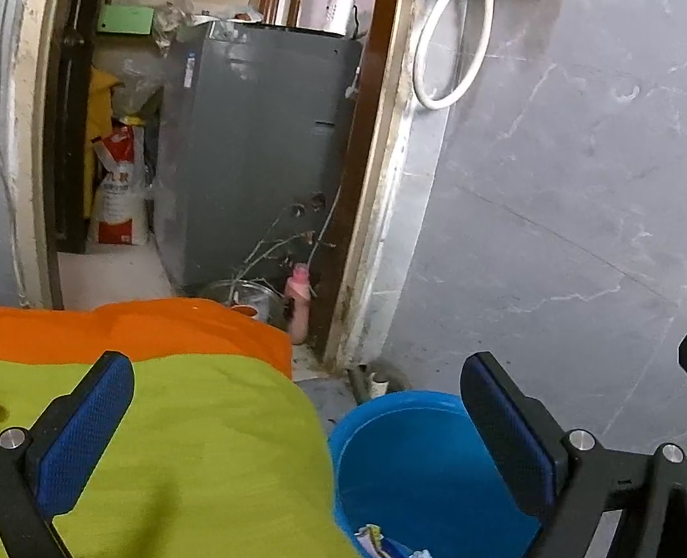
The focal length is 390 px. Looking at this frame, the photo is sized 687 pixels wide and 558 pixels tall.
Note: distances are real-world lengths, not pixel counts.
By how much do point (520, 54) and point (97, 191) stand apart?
1.480 metres

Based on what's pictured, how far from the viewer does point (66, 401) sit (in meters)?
0.073

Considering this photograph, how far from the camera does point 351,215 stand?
890 millimetres

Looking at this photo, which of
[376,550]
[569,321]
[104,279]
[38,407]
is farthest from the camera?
[104,279]

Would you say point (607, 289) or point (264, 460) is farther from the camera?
point (607, 289)

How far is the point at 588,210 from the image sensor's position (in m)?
0.543

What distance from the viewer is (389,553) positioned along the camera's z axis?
450mm

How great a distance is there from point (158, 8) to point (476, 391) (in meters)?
1.871

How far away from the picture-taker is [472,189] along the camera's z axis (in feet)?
2.493

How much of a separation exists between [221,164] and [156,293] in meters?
0.502

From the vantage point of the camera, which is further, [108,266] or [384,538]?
[108,266]

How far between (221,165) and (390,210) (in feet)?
1.552

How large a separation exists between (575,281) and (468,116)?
0.401 metres

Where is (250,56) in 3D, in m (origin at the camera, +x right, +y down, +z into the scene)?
(-0.228, -0.576, 0.867)

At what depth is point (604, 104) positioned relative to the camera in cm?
48.1

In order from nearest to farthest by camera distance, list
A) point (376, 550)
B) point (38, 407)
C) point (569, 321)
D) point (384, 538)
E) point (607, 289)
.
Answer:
1. point (38, 407)
2. point (376, 550)
3. point (384, 538)
4. point (607, 289)
5. point (569, 321)

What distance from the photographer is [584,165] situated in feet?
1.763

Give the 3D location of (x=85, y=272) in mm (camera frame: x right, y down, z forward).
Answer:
(-897, -4, 1151)

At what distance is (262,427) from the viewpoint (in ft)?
0.686

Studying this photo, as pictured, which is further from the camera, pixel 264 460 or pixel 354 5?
pixel 354 5

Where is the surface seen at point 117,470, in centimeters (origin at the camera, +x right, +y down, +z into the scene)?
(-11.0, 10.1, 15.7)

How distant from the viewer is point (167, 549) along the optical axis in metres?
0.126

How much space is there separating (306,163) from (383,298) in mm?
457
